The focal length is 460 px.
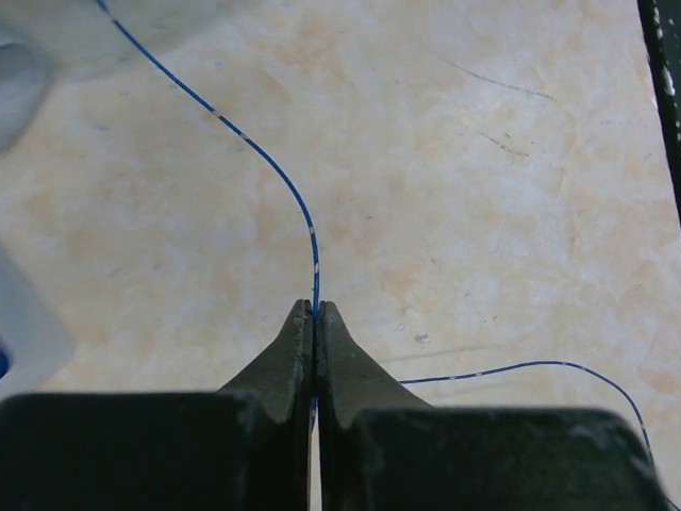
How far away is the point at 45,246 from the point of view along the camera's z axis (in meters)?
0.305

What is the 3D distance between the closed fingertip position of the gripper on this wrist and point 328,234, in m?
0.152

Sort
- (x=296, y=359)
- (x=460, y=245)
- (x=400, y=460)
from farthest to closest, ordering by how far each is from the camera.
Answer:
1. (x=460, y=245)
2. (x=296, y=359)
3. (x=400, y=460)

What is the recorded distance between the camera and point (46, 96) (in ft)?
1.022

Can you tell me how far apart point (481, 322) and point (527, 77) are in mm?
159

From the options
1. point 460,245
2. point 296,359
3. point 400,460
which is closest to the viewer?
point 400,460

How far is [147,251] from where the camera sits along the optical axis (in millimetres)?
302

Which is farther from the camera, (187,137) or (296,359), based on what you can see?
(187,137)

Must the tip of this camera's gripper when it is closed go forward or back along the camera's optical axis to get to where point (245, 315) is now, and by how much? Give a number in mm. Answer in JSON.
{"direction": "forward", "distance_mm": 148}

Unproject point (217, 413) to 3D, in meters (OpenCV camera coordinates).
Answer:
(-0.009, 0.011, 0.033)

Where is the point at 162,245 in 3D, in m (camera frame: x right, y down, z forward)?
(-0.120, -0.007, 0.302)

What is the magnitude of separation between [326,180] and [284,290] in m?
0.076

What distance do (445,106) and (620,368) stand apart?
194 mm

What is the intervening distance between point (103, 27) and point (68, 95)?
0.178 ft

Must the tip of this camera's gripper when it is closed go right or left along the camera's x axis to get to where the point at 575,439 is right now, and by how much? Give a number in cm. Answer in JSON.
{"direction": "right", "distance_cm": 2.4}

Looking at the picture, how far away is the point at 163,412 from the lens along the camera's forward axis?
3.3cm

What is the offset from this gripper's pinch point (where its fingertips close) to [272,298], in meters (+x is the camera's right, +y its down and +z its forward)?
(-0.036, 0.009, 0.148)

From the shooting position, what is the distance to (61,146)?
12.18 inches

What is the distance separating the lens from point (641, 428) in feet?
0.927

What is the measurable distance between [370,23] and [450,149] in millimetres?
100

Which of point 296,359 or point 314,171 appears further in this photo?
point 314,171

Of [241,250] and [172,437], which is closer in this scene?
[172,437]

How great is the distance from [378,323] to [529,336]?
0.305 ft

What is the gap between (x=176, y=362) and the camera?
296 millimetres

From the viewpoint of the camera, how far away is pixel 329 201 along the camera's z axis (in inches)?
11.78

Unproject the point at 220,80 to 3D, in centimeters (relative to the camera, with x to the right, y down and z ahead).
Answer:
(-8.2, -11.9, 30.8)

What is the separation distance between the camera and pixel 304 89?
1.000 ft
